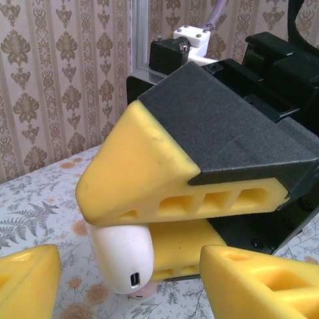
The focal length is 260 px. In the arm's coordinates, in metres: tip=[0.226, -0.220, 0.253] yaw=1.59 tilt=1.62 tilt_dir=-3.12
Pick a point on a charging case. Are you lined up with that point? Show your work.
Charging case: at (121, 256)
Where the gripper would land if lowered vertically: (141, 254)
Error right in the picture ~ -0.007 m
Error up in the picture ~ -0.009 m
Picture right, in the arm's axes = (cos(yaw), sin(yaw)) = (cos(1.59), sin(1.59)) = (-0.019, 1.000)
Picture up, in the arm's axes = (-sin(yaw), cos(yaw)) = (-1.000, -0.019)
Move = error right * picture right + error up * picture up = -0.007 * (-0.019, 1.000) + (-0.009) * (-1.000, -0.019) = (0.009, -0.007) m
New position = tip + move = (0.226, -0.220) + (0.009, -0.007) = (0.235, -0.227) m
Distance to move = sqrt(0.009**2 + (-0.007)**2) = 0.011 m
Lined up (within 0.02 m)? 0.011 < 0.02, so yes
